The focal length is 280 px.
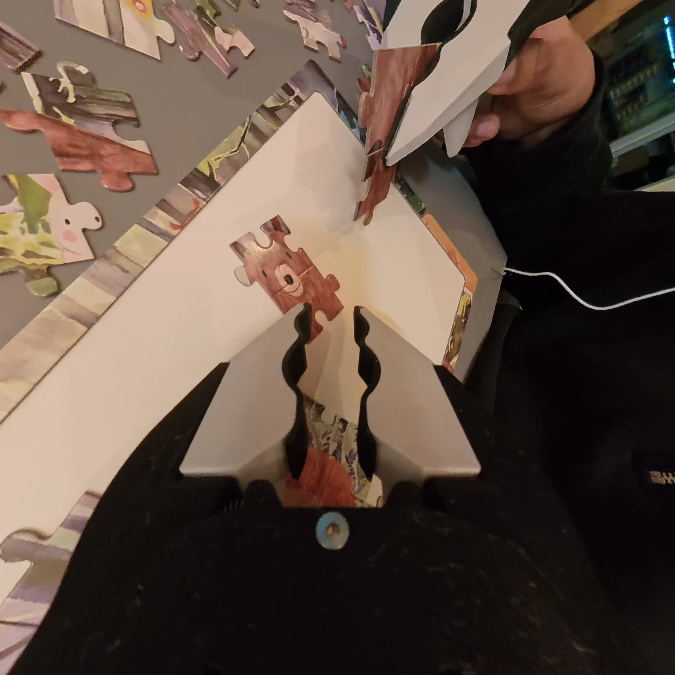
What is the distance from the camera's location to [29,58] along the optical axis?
0.10 meters

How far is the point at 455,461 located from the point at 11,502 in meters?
0.13

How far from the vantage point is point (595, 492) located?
6.69 inches

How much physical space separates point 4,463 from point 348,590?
112 mm

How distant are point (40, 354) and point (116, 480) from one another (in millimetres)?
64

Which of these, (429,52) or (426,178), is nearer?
(429,52)

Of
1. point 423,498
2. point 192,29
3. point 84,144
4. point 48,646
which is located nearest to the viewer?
point 48,646

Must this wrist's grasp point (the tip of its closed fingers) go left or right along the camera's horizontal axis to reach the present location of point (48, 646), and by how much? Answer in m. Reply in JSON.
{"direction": "left", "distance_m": 0.042}

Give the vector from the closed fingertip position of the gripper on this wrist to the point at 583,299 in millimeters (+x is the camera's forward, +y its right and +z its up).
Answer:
(102, 221, 20)

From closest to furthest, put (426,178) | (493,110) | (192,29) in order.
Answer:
(192,29) → (493,110) → (426,178)

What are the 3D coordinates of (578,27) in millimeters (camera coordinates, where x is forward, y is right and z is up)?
(1684, 1431, 1841)

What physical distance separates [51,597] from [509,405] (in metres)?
0.27

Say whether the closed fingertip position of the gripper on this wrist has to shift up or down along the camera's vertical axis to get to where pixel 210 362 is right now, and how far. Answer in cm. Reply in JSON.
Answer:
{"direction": "down", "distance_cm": 2.5}

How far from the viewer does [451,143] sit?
0.16 metres

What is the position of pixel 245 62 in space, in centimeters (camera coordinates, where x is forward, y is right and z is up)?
(15.2, -4.9, 14.8)

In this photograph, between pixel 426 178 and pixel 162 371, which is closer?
pixel 162 371

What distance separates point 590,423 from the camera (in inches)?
7.61

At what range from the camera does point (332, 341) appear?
0.16 meters

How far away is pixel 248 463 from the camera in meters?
0.07

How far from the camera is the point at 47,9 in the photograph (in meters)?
0.11

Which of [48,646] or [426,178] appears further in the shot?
[426,178]

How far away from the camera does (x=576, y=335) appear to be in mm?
240

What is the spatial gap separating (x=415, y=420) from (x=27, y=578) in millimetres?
126

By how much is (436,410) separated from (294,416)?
39mm

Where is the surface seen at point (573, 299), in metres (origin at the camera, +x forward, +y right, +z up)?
(0.266, 0.221, 0.036)

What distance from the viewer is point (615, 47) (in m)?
3.24

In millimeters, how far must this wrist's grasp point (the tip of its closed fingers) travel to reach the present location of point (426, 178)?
169
